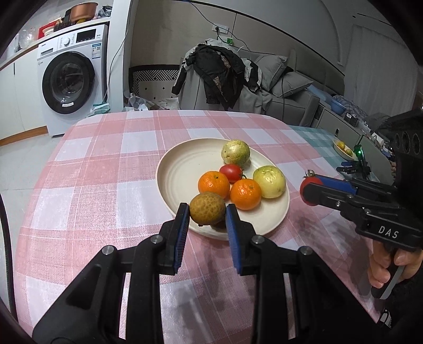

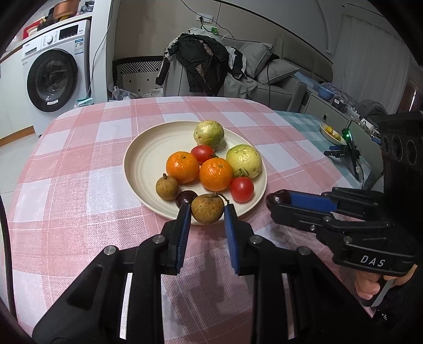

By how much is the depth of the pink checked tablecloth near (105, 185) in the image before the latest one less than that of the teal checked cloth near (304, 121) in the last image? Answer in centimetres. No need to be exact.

63cm.

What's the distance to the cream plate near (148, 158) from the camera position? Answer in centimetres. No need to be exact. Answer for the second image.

Approx. 22cm.

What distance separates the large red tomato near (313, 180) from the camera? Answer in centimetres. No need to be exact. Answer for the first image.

Approx. 14cm.

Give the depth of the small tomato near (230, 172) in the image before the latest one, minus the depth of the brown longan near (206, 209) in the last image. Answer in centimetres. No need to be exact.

12cm.

